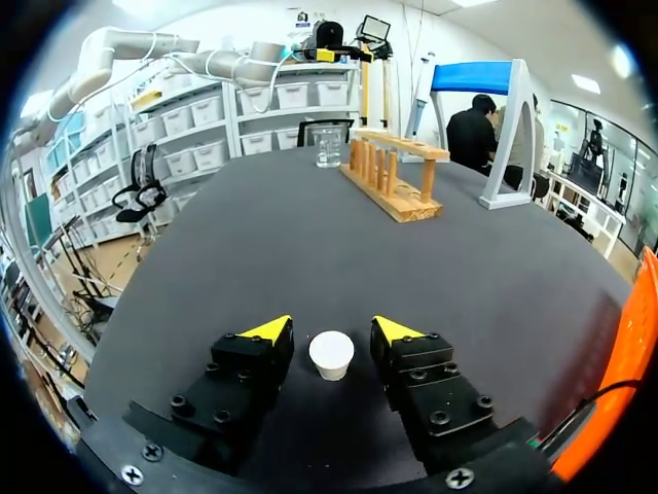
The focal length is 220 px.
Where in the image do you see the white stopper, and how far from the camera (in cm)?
(331, 354), 9.1 cm

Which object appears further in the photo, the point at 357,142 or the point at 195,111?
the point at 195,111

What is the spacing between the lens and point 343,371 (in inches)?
3.67

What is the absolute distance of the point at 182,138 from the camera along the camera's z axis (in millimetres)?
1733

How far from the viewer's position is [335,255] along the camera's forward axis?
0.649 feet

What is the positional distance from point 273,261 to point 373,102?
2.550m

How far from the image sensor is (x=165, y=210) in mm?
1774

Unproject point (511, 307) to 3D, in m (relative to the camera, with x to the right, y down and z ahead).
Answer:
(0.144, 0.053, 0.125)

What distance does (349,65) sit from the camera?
4.755 ft

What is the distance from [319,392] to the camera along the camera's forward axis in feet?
0.314

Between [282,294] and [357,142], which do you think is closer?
[282,294]

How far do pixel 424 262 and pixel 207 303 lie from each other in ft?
0.618

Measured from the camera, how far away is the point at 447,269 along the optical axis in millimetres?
173

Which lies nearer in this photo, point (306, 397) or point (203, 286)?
point (306, 397)

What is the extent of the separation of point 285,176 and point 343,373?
0.401m

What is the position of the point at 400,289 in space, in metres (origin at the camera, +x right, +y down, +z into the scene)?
(0.051, 0.037, 0.157)

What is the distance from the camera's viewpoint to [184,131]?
143.8 centimetres

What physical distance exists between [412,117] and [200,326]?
1.822 feet
